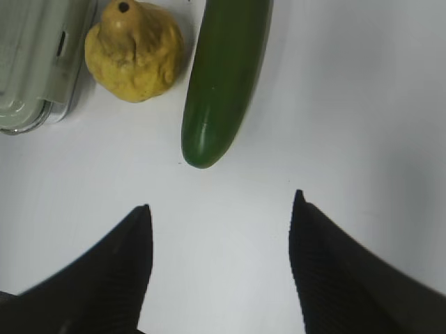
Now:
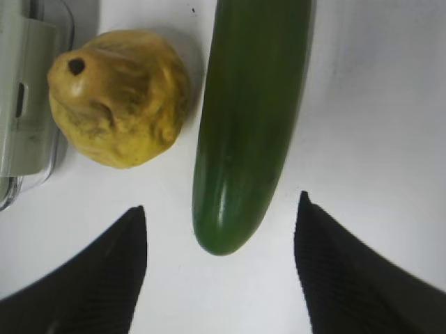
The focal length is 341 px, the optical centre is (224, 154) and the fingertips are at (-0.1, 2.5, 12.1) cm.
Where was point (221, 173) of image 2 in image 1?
[206, 99]
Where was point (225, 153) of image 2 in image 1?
[210, 86]
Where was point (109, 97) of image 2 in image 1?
[138, 33]
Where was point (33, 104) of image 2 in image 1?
[69, 49]
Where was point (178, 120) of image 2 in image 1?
[176, 69]
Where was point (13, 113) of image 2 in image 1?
[55, 52]
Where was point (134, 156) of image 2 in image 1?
[144, 89]
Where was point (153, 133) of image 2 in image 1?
[159, 72]
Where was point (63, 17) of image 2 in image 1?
out of view
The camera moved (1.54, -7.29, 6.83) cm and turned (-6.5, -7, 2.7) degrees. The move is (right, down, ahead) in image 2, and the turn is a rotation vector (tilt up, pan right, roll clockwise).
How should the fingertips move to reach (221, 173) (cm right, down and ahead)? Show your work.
In image 1: (206, 99)
Lens distortion: small
Corrected for the turn = (206, 99) rotated by (6.5, 7, -2.7) degrees = (244, 58)
Disparity in y = 58 − 173 = -115 px
Pixels from centre = 58 − 154 = -96 px
Depth = (focal length × move down − pixels from centre × move ahead) / disparity = (341 × (-7.29) − (-96) × 6.83) / (-115) = (-2485.89 − (-655.68)) / (-115) = -1830.21 / (-115) = 15.9 cm
Right of the camera = (x − centre x) × depth / focal length = (221 − 224) × 15.9 / 341 = -0.1 cm
Down from the camera = (y − centre y) × depth / focal length = (173 − 154) × 15.9 / 341 = 0.9 cm
Offset = (right, down, depth) − fingertips = (-0.1, 0.9, 15.9) − (-0.1, 2.5, 12.1) = (0.0, -1.6, 3.8) cm
Between the fingers? no
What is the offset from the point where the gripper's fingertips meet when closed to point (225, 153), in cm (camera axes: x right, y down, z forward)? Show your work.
In image 1: (210, 86)
Lens distortion: small
Corrected for the turn = (210, 86) rotated by (6.5, 7, -2.7) degrees = (248, 44)
Disparity in y = 44 − 153 = -109 px
Pixels from centre = 44 − 154 = -110 px
Depth = (focal length × move down − pixels from centre × move ahead) / disparity = (341 × (-7.29) − (-110) × 6.83) / (-109) = (-2485.89 − (-751.3)) / (-109) = -1734.59 / (-109) = 15.9 cm
Right of the camera = (x − centre x) × depth / focal length = (225 − 224) × 15.9 / 341 = 0.0 cm
Down from the camera = (y − centre y) × depth / focal length = (153 − 154) × 15.9 / 341 = 0.0 cm
Offset = (right, down, depth) − fingertips = (0.0, 0.0, 15.9) − (-0.1, 2.5, 12.1) = (0.1, -2.5, 3.8) cm
Between the fingers? no
